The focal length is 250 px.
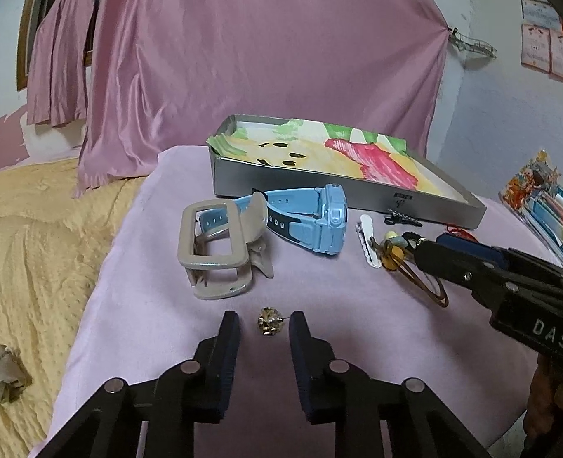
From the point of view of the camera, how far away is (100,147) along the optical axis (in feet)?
2.448

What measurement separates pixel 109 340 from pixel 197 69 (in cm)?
98.7

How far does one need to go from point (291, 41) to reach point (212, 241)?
1.013 m

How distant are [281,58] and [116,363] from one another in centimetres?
107.7

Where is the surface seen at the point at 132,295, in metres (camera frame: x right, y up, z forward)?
(-0.083, -0.036, 0.120)

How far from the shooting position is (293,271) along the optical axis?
0.162 metres

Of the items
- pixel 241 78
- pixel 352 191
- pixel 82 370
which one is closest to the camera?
pixel 82 370

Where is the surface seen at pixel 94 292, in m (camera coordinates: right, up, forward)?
(-0.109, -0.035, 0.115)

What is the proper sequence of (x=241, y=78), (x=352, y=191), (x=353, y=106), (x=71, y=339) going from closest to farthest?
(x=352, y=191) < (x=71, y=339) < (x=241, y=78) < (x=353, y=106)

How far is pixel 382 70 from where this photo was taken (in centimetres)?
92.3

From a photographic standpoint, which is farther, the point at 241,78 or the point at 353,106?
the point at 353,106

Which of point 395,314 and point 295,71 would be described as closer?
point 395,314

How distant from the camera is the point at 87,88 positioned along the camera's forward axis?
33.21 inches

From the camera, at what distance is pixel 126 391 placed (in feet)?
0.183

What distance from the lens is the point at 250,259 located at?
144 mm

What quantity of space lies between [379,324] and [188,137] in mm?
902

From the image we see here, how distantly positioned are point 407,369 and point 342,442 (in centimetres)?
9.2

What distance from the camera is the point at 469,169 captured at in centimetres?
109.2

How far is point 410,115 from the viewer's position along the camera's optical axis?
41.36 inches

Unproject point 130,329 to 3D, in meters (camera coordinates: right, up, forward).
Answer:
(-0.076, -0.049, 0.104)

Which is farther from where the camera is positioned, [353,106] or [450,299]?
[353,106]

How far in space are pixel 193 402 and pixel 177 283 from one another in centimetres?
8.6

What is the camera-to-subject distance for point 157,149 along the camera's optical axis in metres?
0.705
